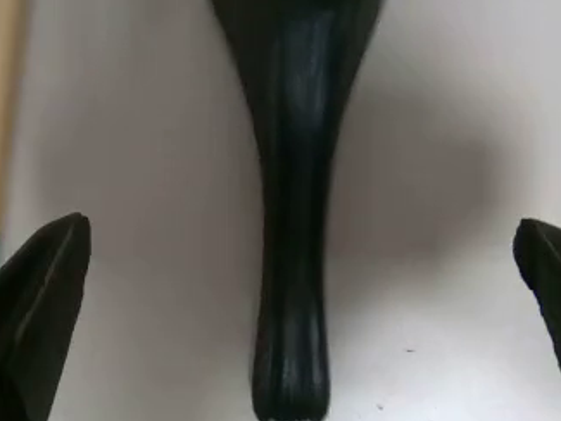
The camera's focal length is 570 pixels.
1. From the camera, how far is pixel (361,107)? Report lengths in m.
About 0.160 m.
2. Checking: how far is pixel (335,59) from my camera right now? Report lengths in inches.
5.7 in from the camera.
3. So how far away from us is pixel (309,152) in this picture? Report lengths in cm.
I'd say 15.0 cm.
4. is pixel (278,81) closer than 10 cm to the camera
No.
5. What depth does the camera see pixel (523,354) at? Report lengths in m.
0.168 m.
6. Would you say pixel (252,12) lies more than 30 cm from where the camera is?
No.
